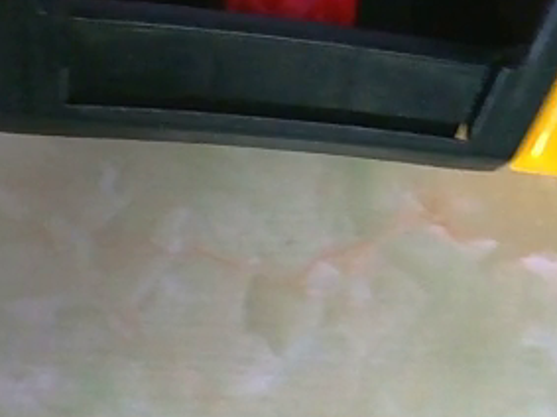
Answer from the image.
Operator: I need to know if the spot at pixel (300,274) is closer than 10 cm to the camera.
Robot: No
Operator: The spot at pixel (231,14) — depth? Answer in a sentence.
Robot: From the lens, the spot at pixel (231,14) is about 15.2 cm away.
Operator: Tell me the distance from the viewpoint to the spot at pixel (48,372). Answer in a sentence.
Robot: The scene depth at the spot at pixel (48,372) is 17.1 cm.
Operator: Which one is more distant from the lens: the spot at pixel (498,301) or the spot at pixel (73,311)? Answer in a sentence.
Robot: Given the spot at pixel (498,301) and the spot at pixel (73,311), the farther one from the lens is the spot at pixel (498,301).
Operator: I'm wondering how far the spot at pixel (48,372) is from the spot at pixel (142,156). Answer in a sentence.
Robot: The spot at pixel (142,156) and the spot at pixel (48,372) are 5.7 cm apart.
